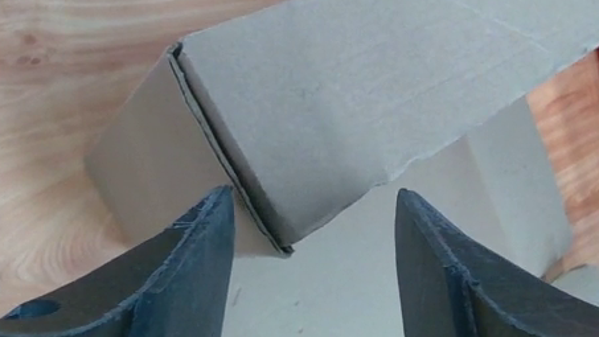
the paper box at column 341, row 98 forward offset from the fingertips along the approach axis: 2.9 cm
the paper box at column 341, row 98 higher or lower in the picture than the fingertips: higher
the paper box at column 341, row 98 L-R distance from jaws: right: 0.8 cm
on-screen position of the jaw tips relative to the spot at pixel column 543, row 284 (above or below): above
